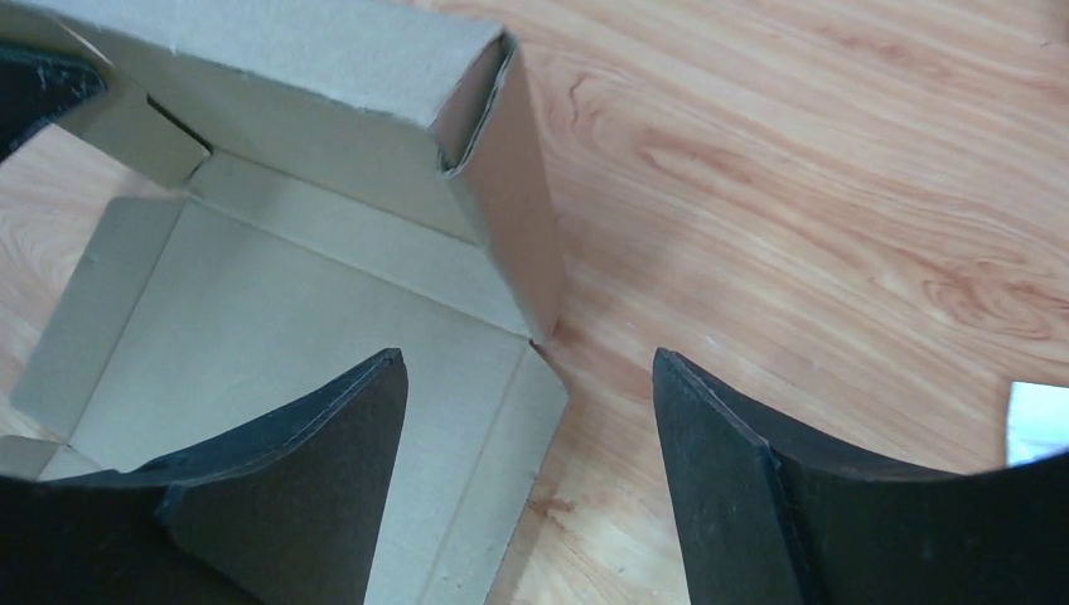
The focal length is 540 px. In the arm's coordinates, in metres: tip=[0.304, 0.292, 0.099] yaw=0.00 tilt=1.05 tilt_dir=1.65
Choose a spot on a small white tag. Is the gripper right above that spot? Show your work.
Small white tag: pixel (1036, 419)
Spot straight below the gripper: (546, 374)
Offset right in the picture ≈ 0.180 m
Offset up in the picture ≈ -0.019 m
Picture right, in the arm's axes = (cos(yaw), sin(yaw)) = (cos(0.00), sin(0.00)) = (1.000, 0.000)
Picture up, in the arm's axes = (-sin(yaw), cos(yaw)) = (0.000, 1.000)
Move = offset right * picture right + offset up * picture up = 0.180 * (1.000, 0.000) + (-0.019) * (0.000, 1.000) = (0.180, -0.019) m
Goal = tip + move = (0.304, 0.292) + (0.180, -0.019) = (0.484, 0.273) m
Length of the move = sqrt(0.180^2 + (-0.019)^2) = 0.181 m
Lined up (within 0.02 m)? 0.181 >= 0.02, so no
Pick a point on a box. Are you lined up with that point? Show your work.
Box: pixel (351, 240)
Spot straight below the gripper: (546, 374)
Offset right in the picture ≈ -0.092 m
Offset up in the picture ≈ 0.063 m
Picture right, in the arm's axes = (cos(yaw), sin(yaw)) = (cos(0.00), sin(0.00)) = (1.000, 0.000)
Picture up, in the arm's axes = (-sin(yaw), cos(yaw)) = (0.000, 1.000)
Move = offset right * picture right + offset up * picture up = -0.092 * (1.000, 0.000) + 0.063 * (0.000, 1.000) = (-0.092, 0.063) m
Goal = tip + move = (0.304, 0.292) + (-0.092, 0.063) = (0.212, 0.355) m
Length of the move = sqrt((-0.092)^2 + 0.063^2) = 0.112 m
Lined up (within 0.02 m)? 0.112 >= 0.02, so no
